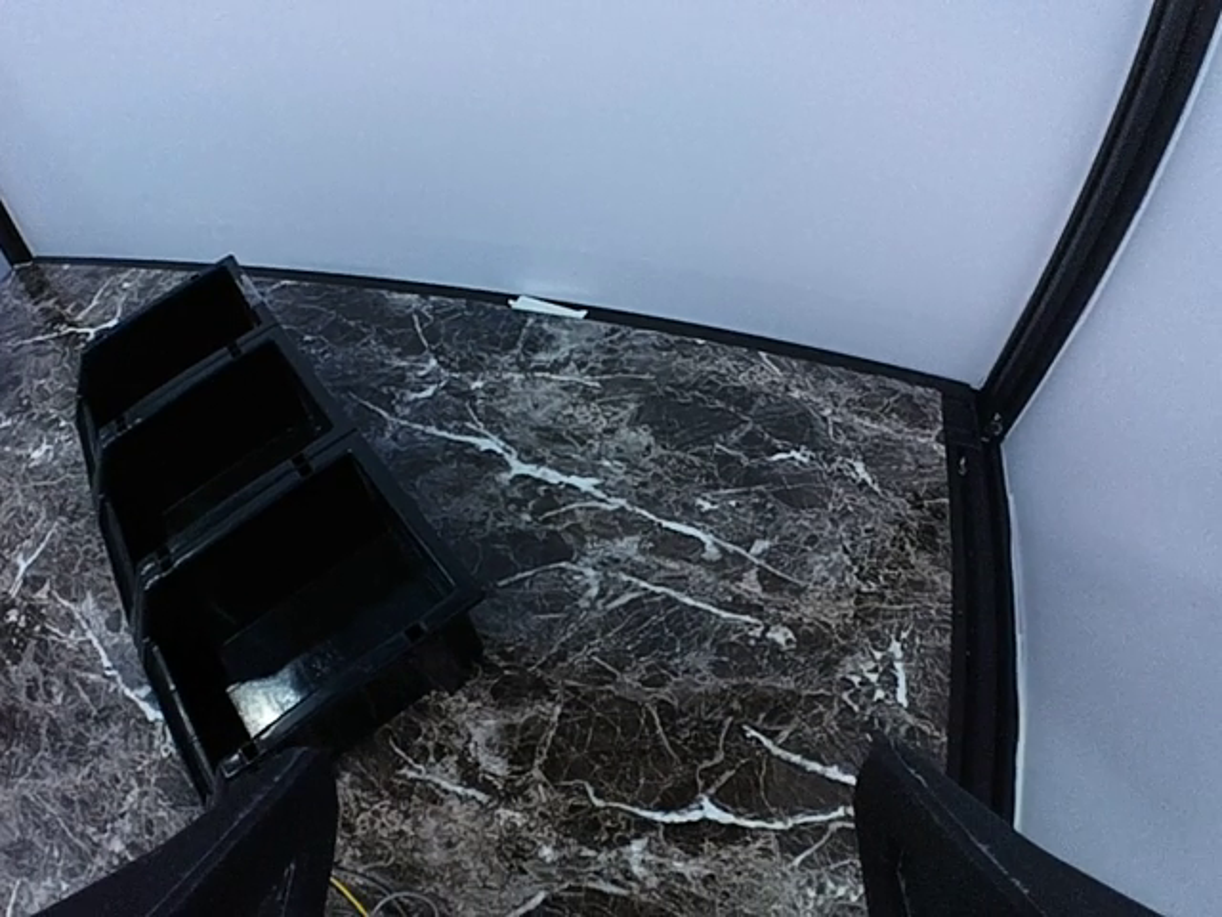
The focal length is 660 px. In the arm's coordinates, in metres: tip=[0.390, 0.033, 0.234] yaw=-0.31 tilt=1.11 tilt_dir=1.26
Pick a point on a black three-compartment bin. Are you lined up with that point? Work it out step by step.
Black three-compartment bin: at (294, 600)
Going straight down, the gripper lands at: (596, 861)
Gap right in the picture ~ -0.176 m
Gap up in the picture ~ 0.135 m
Picture right, in the arm's axes = (cos(yaw), sin(yaw)) = (cos(-0.31), sin(-0.31)) = (0.952, -0.305)
Picture up, in the arm's axes = (-sin(yaw), cos(yaw)) = (0.305, 0.952)
Move = gap right * picture right + gap up * picture up = -0.176 * (0.952, -0.305) + 0.135 * (0.305, 0.952) = (-0.126, 0.182) m
New position = tip + move = (0.390, 0.033) + (-0.126, 0.182) = (0.264, 0.215) m
Length of the move = sqrt((-0.126)**2 + 0.182**2) = 0.221 m
Lined up (within 0.02 m)? 0.221 >= 0.02, so no
